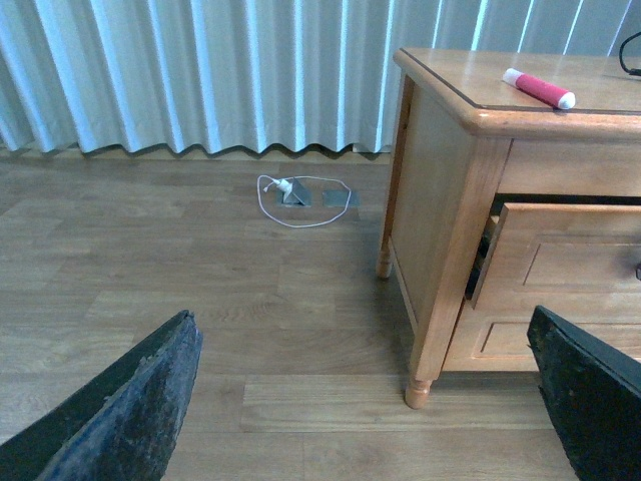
How far back from the lens is the point at [603, 197]? (Unit: inches) Just the number.
17.8
What's the distance from my viewpoint to the point at [301, 108]? (Unit: inches) Just the number.
59.0
How far from the point at [426, 251] is the point at [603, 197]? (Unit: inches) Just the number.
9.0
What's the range from the camera to the point at [636, 223]? (Unit: inches) Just the number.
18.4
Camera-to-point at [255, 334] range? (Unit: inches) Just the number.
32.7
What's the as-the-crow-flies distance from the point at [255, 334] to the point at [296, 65]? (Unit: inches) Just the number.
39.6
Estimate depth: the point at [296, 65]. (Unit: inches) Just the number.
55.5
For this image, is the point at [426, 251] less than 10 in away from the camera? True or false?
false
